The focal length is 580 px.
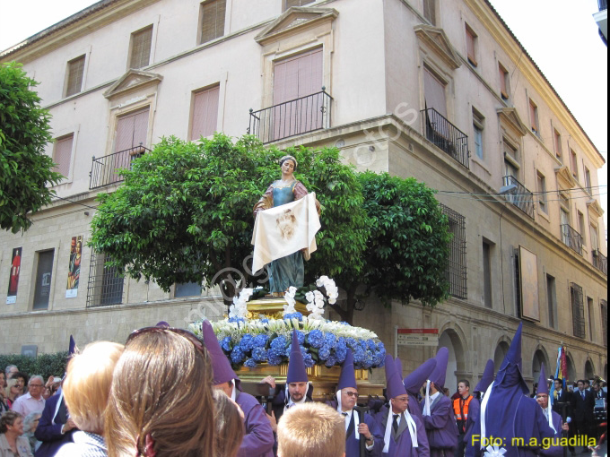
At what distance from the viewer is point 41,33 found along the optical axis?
2348 cm

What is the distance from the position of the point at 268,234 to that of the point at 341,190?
422cm

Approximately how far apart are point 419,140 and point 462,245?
3945 millimetres

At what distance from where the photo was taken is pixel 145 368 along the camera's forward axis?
158cm

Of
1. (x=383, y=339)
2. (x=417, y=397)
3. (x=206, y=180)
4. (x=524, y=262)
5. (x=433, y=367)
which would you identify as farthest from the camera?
(x=524, y=262)

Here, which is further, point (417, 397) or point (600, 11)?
point (600, 11)

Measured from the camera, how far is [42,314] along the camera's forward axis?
2008 cm

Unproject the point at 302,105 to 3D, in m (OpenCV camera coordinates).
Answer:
(-0.06, -3.43, 16.11)

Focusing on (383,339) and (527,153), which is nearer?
(383,339)

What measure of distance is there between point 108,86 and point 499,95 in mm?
14611

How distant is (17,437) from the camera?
18.8ft

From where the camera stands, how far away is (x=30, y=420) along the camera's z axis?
6.16m

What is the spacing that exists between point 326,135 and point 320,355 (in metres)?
10.0

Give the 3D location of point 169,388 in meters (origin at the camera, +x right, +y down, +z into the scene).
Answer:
(-0.37, 0.43, 1.56)

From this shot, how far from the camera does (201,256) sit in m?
12.0

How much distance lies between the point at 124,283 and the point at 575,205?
75.4ft

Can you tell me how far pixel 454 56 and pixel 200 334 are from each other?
15.0 metres

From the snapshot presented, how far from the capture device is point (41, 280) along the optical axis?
21.0 metres

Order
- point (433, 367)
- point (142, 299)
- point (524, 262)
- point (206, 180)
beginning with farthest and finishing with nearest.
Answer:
point (524, 262), point (142, 299), point (206, 180), point (433, 367)

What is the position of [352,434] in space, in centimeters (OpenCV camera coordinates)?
(41, 177, 498)

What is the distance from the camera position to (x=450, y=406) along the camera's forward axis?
6589 mm

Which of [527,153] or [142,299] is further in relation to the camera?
[527,153]

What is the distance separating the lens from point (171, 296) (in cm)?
1724
